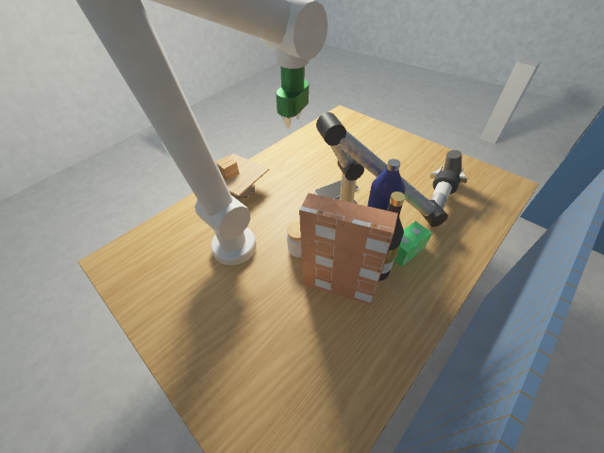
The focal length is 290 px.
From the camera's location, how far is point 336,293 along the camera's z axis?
0.82 meters

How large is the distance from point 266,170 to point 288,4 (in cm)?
55.5

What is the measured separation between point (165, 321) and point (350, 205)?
58.5cm

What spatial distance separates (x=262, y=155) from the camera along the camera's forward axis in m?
1.28

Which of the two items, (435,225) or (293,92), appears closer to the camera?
(293,92)

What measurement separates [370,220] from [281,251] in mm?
406

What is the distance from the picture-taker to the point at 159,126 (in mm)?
554

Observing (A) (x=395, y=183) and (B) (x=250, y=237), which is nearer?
(A) (x=395, y=183)

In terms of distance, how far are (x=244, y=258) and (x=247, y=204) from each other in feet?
0.84

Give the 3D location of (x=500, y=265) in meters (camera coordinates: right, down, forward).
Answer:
(1.183, 0.233, 1.749)

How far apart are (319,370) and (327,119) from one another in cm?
62.1

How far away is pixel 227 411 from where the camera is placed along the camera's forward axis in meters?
0.65

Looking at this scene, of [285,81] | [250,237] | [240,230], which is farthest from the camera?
[250,237]

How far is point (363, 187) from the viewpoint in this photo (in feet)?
3.67

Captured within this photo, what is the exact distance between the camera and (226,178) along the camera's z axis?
1037 millimetres

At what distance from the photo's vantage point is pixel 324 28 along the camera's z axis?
2.097 feet

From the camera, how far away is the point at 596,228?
0.70m

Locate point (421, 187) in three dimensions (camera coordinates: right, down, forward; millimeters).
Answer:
(451, -148, 1109)

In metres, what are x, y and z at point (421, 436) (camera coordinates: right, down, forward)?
(0.374, 0.657, 0.920)

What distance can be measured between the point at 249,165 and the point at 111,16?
694 millimetres

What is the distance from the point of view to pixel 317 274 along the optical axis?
0.78 meters

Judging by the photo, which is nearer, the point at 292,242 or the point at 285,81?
the point at 285,81

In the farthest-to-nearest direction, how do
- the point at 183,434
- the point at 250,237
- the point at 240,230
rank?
the point at 183,434 > the point at 250,237 > the point at 240,230
